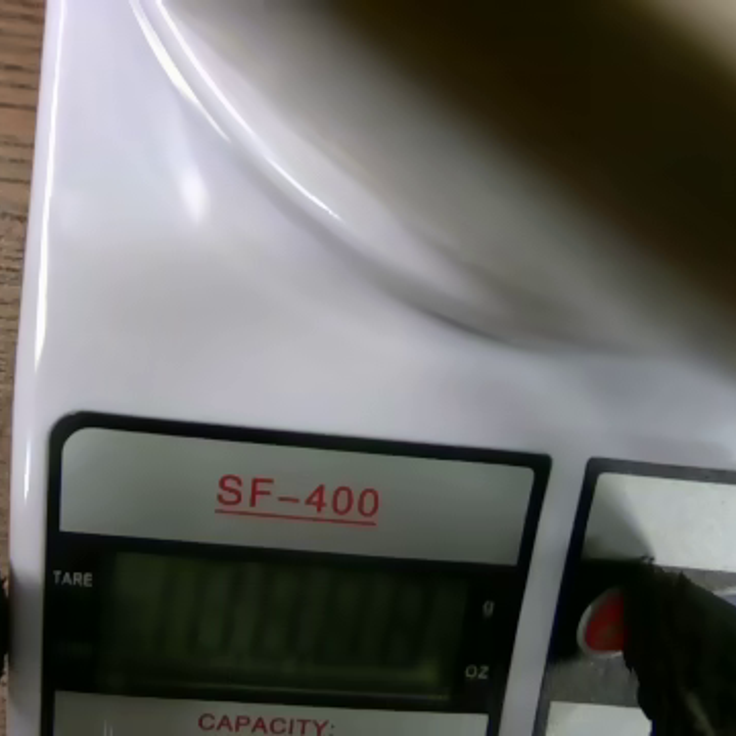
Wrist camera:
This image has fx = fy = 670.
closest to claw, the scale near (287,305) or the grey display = The grey display
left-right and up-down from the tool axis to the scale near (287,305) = Left 0.5 cm, then up 4.1 cm
